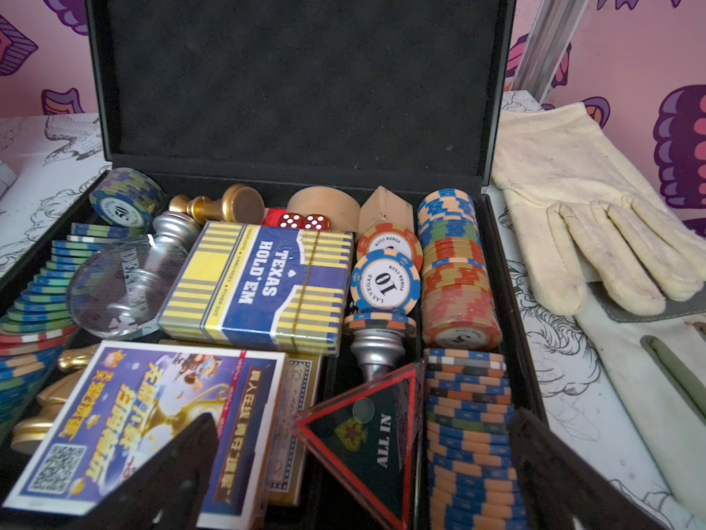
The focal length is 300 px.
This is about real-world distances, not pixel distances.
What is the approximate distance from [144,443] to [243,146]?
0.189 meters

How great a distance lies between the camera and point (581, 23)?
32.2 centimetres

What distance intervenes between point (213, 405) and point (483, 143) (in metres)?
0.227

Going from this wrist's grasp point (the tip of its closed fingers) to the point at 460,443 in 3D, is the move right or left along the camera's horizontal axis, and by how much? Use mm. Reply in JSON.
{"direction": "right", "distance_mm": 40}

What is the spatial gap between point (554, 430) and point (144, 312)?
22.7 cm

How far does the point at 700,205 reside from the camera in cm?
23.3

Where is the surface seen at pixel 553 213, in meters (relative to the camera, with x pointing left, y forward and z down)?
(-0.153, 0.220, -0.036)

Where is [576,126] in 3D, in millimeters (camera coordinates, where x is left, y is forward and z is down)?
(-235, 302, -135)

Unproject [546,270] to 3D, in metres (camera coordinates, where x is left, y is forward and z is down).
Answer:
(-0.130, 0.195, 0.003)

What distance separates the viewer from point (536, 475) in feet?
0.267

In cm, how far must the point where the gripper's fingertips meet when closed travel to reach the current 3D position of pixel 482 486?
5.6

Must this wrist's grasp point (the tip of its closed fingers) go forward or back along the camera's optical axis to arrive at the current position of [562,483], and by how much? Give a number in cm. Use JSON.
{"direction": "back", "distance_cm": 2.5}

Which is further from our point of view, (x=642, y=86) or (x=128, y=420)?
(x=642, y=86)

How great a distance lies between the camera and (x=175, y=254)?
0.613 feet

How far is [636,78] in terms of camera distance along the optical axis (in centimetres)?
27.2

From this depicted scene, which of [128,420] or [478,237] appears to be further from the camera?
[478,237]

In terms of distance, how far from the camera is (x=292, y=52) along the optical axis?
214 mm

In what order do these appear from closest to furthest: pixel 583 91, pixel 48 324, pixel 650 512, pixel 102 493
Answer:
pixel 102 493, pixel 650 512, pixel 48 324, pixel 583 91

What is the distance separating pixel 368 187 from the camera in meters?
0.221

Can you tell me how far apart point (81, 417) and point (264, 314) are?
0.257 ft

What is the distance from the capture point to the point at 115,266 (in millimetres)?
177

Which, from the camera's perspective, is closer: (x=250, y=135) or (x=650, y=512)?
(x=650, y=512)

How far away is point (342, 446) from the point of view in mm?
123

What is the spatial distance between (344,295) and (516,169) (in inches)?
7.74

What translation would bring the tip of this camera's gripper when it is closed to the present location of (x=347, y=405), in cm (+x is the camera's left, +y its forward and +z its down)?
(0.6, 3.6, 0.8)

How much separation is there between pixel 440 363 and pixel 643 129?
0.314m

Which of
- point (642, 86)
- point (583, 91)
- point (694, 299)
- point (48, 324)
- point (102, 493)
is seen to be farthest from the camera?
point (583, 91)
